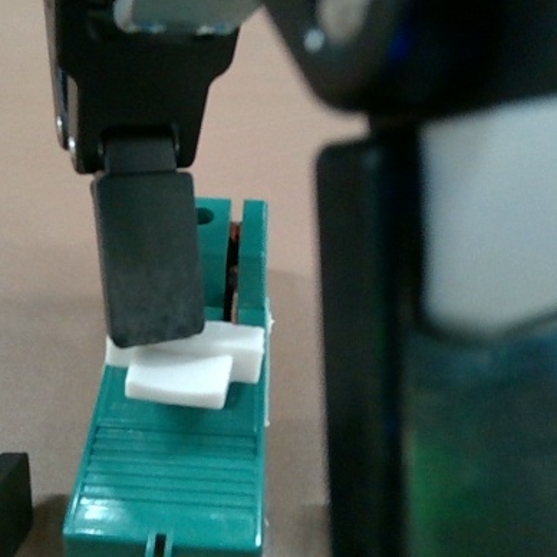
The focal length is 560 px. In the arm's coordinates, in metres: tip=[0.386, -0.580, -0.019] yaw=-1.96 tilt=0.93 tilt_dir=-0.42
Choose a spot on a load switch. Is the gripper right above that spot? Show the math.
Load switch: at (174, 478)
Where the gripper would land: (193, 487)
Error right in the image ≈ -0.004 m
Error up in the image ≈ -0.018 m
Image right, in the arm's axes = (cos(yaw), sin(yaw)) = (cos(-1.96), sin(-1.96)) = (-0.379, -0.925)
Image up, in the arm's axes = (-sin(yaw), cos(yaw)) = (0.925, -0.379)
Move = error right × image right + error up × image up = -0.004 × (-0.379, -0.925) + (-0.018) × (0.925, -0.379) = (-0.015, 0.011) m
New position = tip + move = (0.386, -0.580) + (-0.015, 0.011) = (0.371, -0.569) m
Distance to move = √((-0.015)² + 0.011²) = 0.019 m
Lined up (within 0.02 m)? 0.019 < 0.02, so yes
